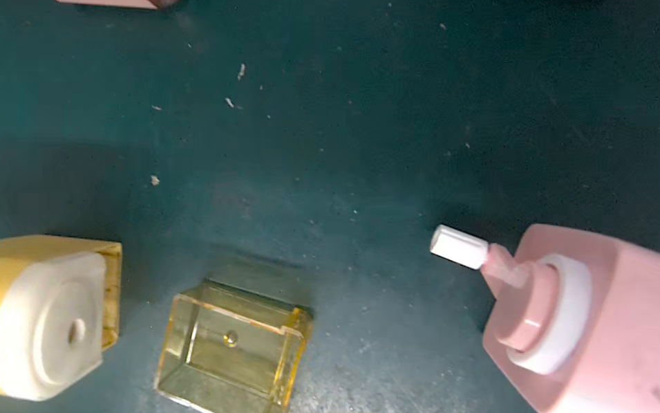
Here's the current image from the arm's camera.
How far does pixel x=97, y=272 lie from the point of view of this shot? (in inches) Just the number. 6.9
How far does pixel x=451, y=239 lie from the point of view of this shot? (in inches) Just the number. 8.0
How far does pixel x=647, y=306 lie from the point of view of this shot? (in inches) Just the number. 5.7
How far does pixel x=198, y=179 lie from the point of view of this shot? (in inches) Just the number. 8.6
